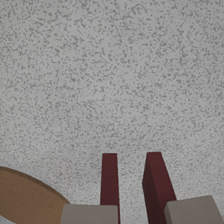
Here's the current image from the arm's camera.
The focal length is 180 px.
- the coaster at (x=20, y=198) → the surface at (x=186, y=185) length: 13.4 cm
- the surface at (x=126, y=223) → the surface at (x=221, y=72) length: 14.8 cm
- the surface at (x=63, y=80) → the surface at (x=198, y=30) length: 6.7 cm
- the surface at (x=37, y=20) → the surface at (x=18, y=2) length: 1.4 cm
